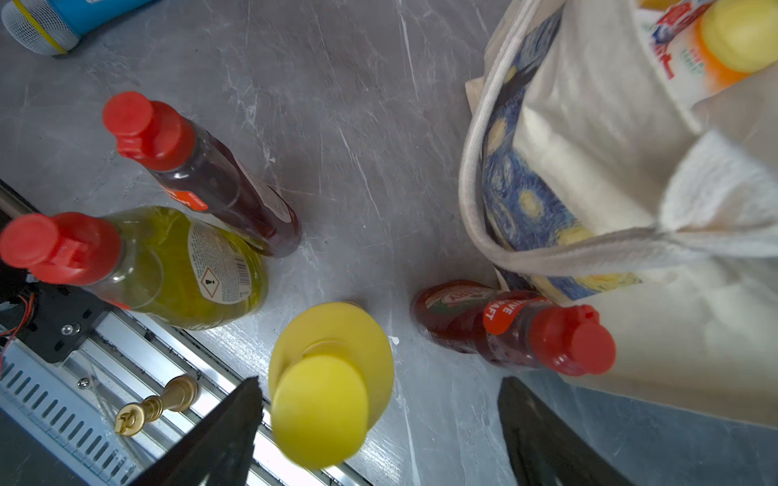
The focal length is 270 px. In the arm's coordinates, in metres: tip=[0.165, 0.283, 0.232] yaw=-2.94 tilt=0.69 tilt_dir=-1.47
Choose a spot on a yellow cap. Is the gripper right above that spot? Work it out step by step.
Yellow cap: at (324, 412)
Spot straight below the gripper: (379, 382)
Error right in the picture ≈ -0.017 m
Error up in the picture ≈ 0.001 m
Picture right, in the arm's axes = (cos(yaw), sin(yaw)) = (cos(-2.94), sin(-2.94)) = (-0.980, -0.200)
Picture up, in the arm's axes = (-sin(yaw), cos(yaw)) = (0.200, -0.980)
Move = error right * picture right + error up * picture up = -0.017 * (-0.980, -0.200) + 0.001 * (0.200, -0.980) = (0.017, 0.002) m
Goal = tip + move = (0.165, 0.283) + (0.017, 0.002) = (0.182, 0.285) m
Length of the move = sqrt(0.017^2 + 0.002^2) = 0.017 m
Lined up (within 0.02 m)? 0.017 < 0.02, so yes
